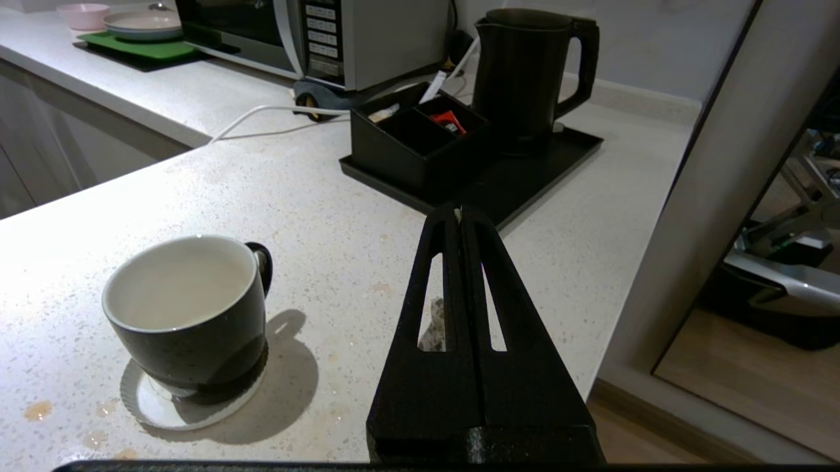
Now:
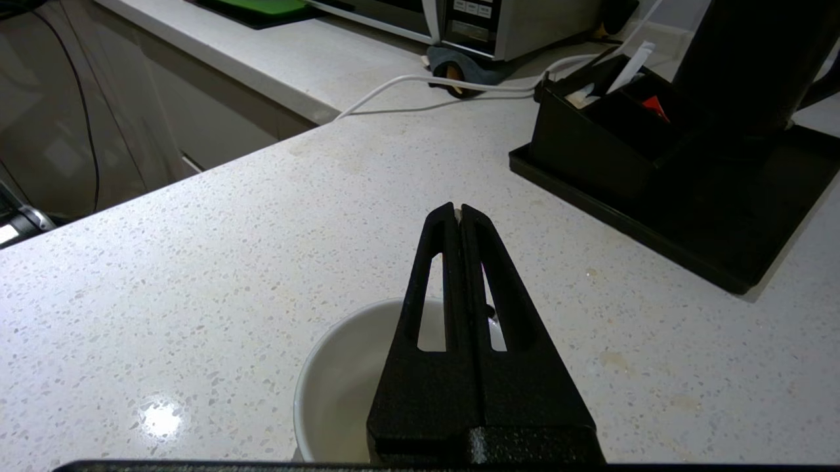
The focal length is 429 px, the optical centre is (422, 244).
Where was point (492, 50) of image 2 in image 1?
[343, 82]
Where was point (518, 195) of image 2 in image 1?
[344, 190]
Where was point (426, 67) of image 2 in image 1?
[293, 98]
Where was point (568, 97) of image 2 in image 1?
[373, 114]
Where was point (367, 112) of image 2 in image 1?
[236, 136]
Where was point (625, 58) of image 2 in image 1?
[427, 84]
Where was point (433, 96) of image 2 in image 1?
[294, 121]
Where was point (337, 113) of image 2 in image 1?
[210, 138]
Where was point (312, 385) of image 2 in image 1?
[120, 284]
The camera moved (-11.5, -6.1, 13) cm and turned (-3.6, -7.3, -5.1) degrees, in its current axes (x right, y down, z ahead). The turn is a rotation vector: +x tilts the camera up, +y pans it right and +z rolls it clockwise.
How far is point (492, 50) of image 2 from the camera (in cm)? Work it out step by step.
Match in image 1: (343, 82)
Lens distortion: small
Corrected for the turn = (343, 82) rotated by (3.6, 7.3, 5.1) degrees = (413, 49)
Parallax in x = 413 − 492 = -79 px
Pixels from centre = 413 − 422 = -9 px
Depth = (focal length × move right − pixels from centre × move ahead) ÷ parallax = (429 × (-11.5) − (-9) × 13) ÷ (-79) = (-4933.5 − (-117)) ÷ (-79) = -4816.5 ÷ (-79) = 61.0 cm
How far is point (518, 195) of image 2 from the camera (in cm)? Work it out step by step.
Match in image 1: (344, 190)
Lens distortion: small
Corrected for the turn = (344, 190) rotated by (3.6, 7.3, 5.1) degrees = (405, 159)
Parallax in x = 405 − 518 = -113 px
Pixels from centre = 405 − 422 = -17 px
Depth = (focal length × move right − pixels from centre × move ahead) ÷ parallax = (429 × (-11.5) − (-17) × 13) ÷ (-113) = (-4933.5 − (-221)) ÷ (-113) = -4712.5 ÷ (-113) = 41.7 cm
